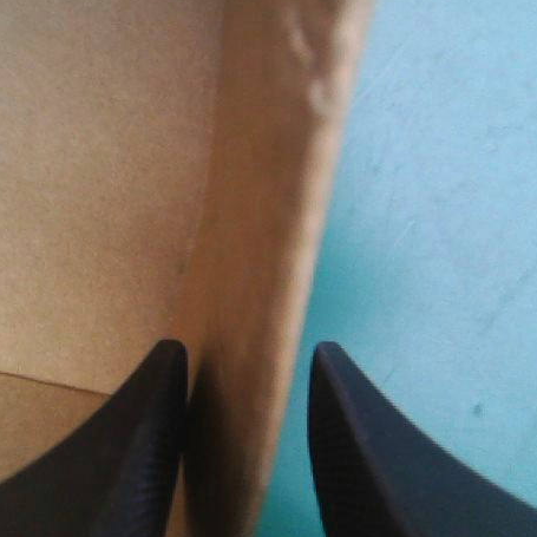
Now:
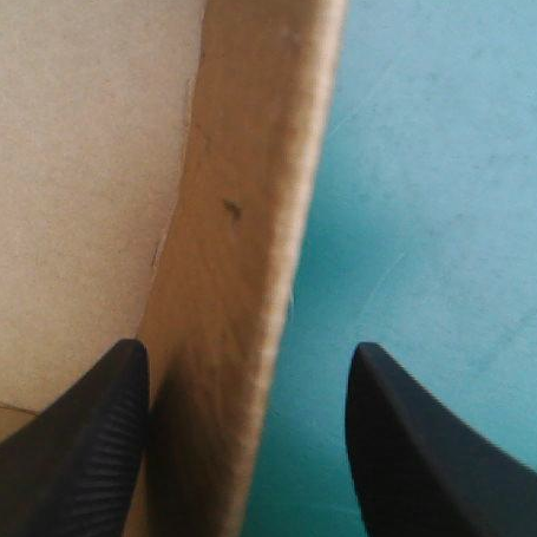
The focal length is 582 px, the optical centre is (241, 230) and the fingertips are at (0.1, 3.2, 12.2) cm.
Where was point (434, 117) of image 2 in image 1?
[438, 94]
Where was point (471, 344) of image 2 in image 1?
[475, 303]
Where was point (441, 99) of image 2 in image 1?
[444, 77]
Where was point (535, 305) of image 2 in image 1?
[533, 264]
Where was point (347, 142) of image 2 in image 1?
[361, 120]
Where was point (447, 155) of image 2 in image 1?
[450, 128]
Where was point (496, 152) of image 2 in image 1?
[493, 124]
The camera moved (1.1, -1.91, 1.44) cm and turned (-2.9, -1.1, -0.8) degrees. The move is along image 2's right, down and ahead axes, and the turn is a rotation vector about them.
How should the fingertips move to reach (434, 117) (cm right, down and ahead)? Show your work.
In image 1: (438, 94)
Lens distortion: small
Corrected for the turn = (438, 94) rotated by (2.9, 1.1, 0.8) degrees = (455, 64)
Shift in y = 64 - 117 = -53 px
Pixels from centre = 64 - 230 = -166 px
Depth = (focal length * move down - pixels from centre * move ahead) / shift = (582 * (-1.91) - (-166) * 1.44) / (-53) = (-1111.62 - (-239.04)) / (-53) = -872.58 / (-53) = 16.5 cm
Right of the camera = (x - centre x) * depth / focal length = (434 - 241) * 16.5 / 582 = 5.5 cm
Down from the camera = (y - centre y) * depth / focal length = (117 - 230) * 16.5 / 582 = -3.2 cm
From the fingertips = (right, down, depth) - fingertips = (5.5, -3.2, 16.5) - (0.1, 3.2, 12.2) = (5.4, -6.4, 4.3) cm
Would closing now pinch that exact spot? no
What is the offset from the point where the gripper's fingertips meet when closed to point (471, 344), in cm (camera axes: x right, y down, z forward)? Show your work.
In image 1: (475, 303)
Lens distortion: small
Corrected for the turn = (475, 303) rotated by (2.9, 1.1, 0.8) degrees = (486, 277)
Shift in y = 277 - 344 = -67 px
Pixels from centre = 277 - 230 = 47 px
Depth = (focal length * move down - pixels from centre * move ahead) / shift = (582 * (-1.91) - 47 * 1.44) / (-67) = (-1111.62 - 67.68) / (-67) = -1179.3 / (-67) = 17.6 cm
Right of the camera = (x - centre x) * depth / focal length = (471 - 241) * 17.6 / 582 = 7.0 cm
Down from the camera = (y - centre y) * depth / focal length = (344 - 230) * 17.6 / 582 = 3.4 cm
From the fingertips = (right, down, depth) - fingertips = (7.0, 3.4, 17.6) - (0.1, 3.2, 12.2) = (6.9, 0.2, 5.4) cm
Would closing now pinch that exact spot? no
